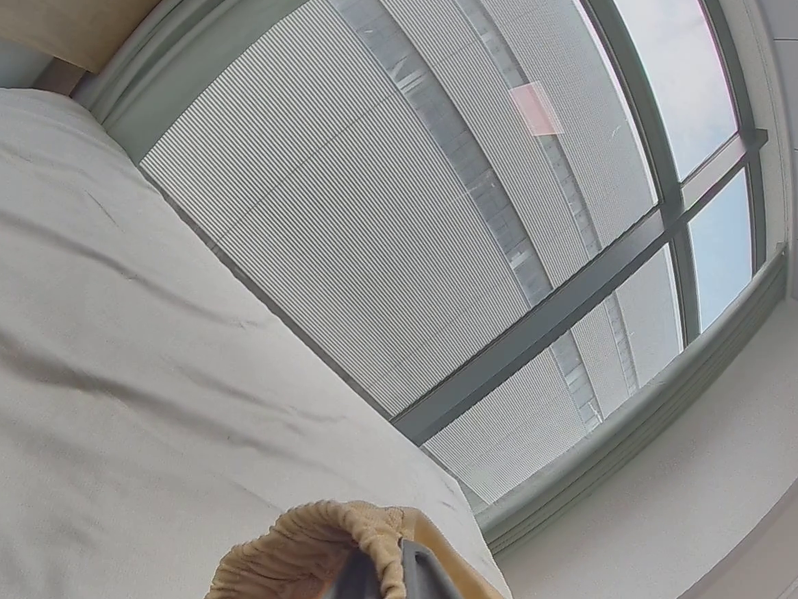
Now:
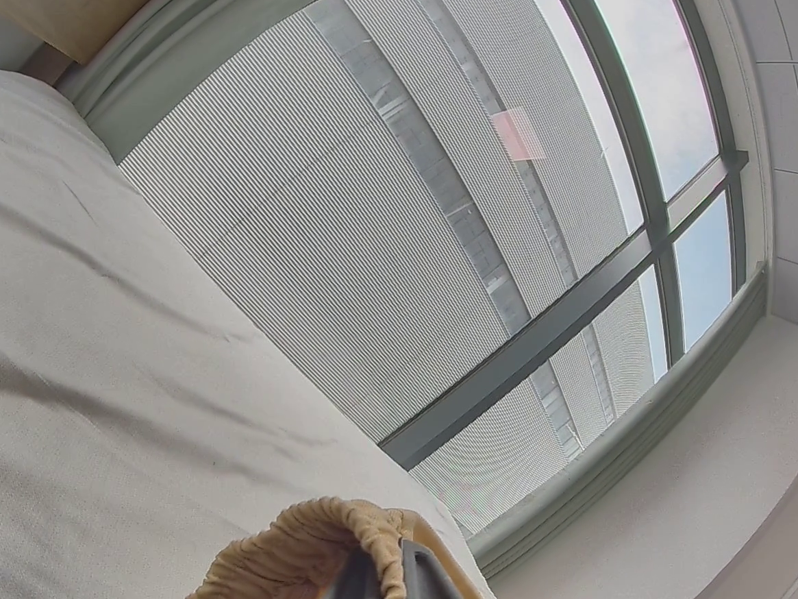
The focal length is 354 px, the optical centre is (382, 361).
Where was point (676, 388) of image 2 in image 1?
[692, 367]
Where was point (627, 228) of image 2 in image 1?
[649, 203]
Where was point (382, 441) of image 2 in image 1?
[398, 415]
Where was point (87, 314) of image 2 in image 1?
[120, 311]
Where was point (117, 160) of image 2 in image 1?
[136, 160]
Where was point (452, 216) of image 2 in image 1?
[474, 191]
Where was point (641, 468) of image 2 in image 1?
[660, 447]
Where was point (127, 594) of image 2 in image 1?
[156, 541]
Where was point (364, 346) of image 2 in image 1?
[383, 320]
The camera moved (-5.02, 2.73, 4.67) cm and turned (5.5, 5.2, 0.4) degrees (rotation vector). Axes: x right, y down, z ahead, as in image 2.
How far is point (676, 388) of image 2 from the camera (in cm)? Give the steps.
In image 1: (692, 367)
Lens distortion: too large to triangulate
Depth ≈ 160.8 cm
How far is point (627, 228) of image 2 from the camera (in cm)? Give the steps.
In image 1: (649, 203)
Lens distortion: too large to triangulate
Depth ≈ 137.3 cm
